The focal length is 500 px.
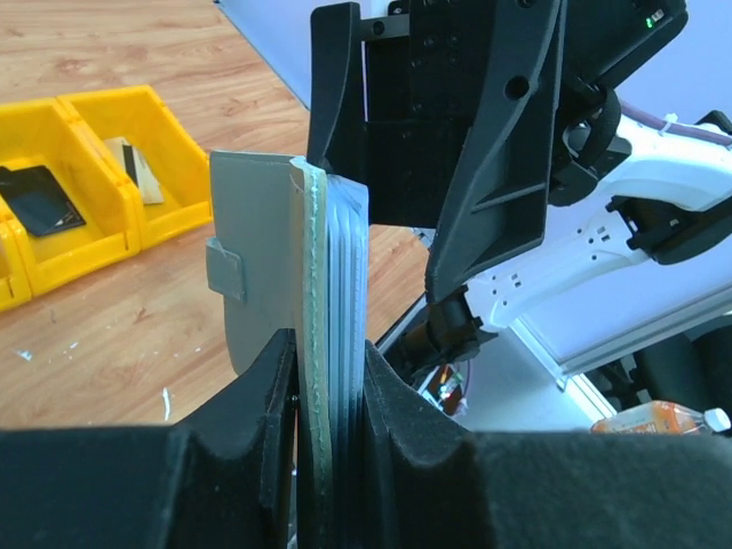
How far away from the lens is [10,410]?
1.320 ft

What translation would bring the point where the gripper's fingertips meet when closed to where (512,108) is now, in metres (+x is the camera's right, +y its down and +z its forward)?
(0.061, -0.077, 0.024)

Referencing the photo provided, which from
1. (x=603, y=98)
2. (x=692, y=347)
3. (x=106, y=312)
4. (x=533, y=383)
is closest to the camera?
(x=603, y=98)

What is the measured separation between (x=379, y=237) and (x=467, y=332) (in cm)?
27.8

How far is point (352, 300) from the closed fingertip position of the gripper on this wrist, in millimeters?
44

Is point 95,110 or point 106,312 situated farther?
point 95,110

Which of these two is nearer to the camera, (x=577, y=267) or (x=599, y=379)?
(x=577, y=267)

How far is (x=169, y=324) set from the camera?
0.53 metres

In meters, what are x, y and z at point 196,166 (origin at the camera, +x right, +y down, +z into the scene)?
(-0.207, -0.131, 0.587)

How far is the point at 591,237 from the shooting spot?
1.788ft

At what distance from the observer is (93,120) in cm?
55.7

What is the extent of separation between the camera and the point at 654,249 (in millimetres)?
510

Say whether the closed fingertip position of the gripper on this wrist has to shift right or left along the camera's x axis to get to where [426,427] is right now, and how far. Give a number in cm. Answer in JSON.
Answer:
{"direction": "right", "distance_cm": 2.1}

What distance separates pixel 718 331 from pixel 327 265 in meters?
2.94

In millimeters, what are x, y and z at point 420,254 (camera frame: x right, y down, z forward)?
(95, -35, 886)

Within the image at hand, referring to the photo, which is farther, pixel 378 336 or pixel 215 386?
pixel 378 336

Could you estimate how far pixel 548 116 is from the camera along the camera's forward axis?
0.631 ft

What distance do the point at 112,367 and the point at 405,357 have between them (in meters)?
0.39

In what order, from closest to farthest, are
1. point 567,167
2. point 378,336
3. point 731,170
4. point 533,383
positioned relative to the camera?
point 567,167, point 731,170, point 378,336, point 533,383

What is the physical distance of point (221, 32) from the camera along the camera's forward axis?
34.44 inches

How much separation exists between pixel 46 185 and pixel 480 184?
531 millimetres

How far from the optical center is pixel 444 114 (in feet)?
0.71

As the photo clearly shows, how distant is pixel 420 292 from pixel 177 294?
0.41 metres

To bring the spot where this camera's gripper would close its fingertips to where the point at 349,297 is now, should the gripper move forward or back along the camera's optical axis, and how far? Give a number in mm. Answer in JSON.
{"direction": "back", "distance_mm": 42}

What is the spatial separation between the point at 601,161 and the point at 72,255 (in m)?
0.46

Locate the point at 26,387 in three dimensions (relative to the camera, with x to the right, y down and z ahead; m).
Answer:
(-0.305, 0.101, 0.419)

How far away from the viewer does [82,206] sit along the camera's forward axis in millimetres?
532
